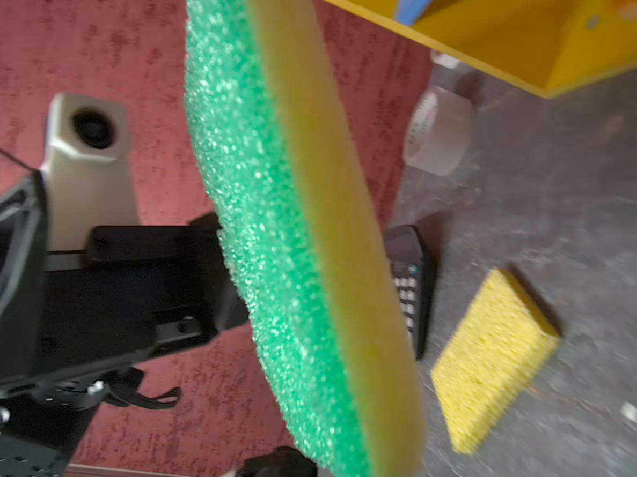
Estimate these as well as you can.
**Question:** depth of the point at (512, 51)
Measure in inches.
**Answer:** 10.5 inches

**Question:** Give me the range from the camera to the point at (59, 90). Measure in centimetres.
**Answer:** 60.3 centimetres

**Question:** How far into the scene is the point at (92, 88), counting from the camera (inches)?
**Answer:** 23.9 inches

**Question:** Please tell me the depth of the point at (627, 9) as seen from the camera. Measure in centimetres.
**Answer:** 19.5 centimetres

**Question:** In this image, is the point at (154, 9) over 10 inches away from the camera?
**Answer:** yep

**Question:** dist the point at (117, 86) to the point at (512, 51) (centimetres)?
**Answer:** 57.6 centimetres

